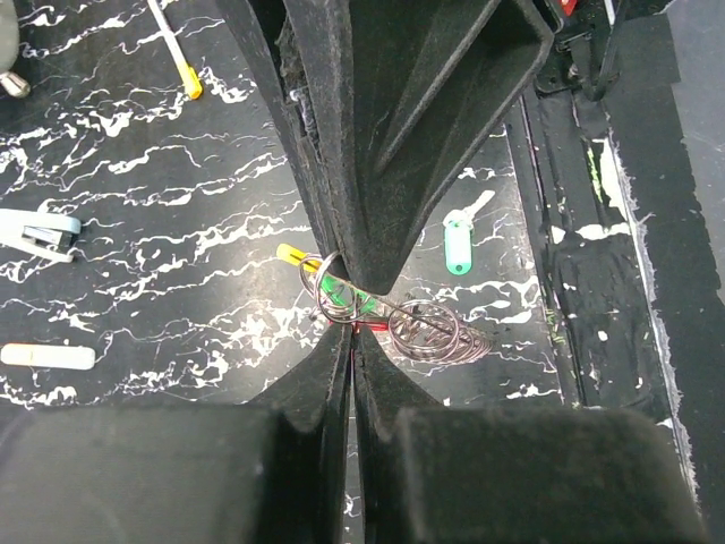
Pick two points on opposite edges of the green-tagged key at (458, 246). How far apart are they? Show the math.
Real span ~ 5.9 cm
Edges: (458, 210), (458, 274)
Span in pixels = 274 - 210 = 64 px
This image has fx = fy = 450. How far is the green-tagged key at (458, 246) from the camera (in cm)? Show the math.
Distance from the camera = focal length * real span / span in pixels = 450 * 5.9 / 64 = 41.5 cm
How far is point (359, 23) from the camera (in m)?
0.091
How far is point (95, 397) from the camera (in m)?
0.480
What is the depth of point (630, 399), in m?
0.367
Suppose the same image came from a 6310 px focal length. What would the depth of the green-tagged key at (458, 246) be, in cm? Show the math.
Distance from the camera = focal length * real span / span in pixels = 6310 * 5.9 / 64 = 581.7 cm
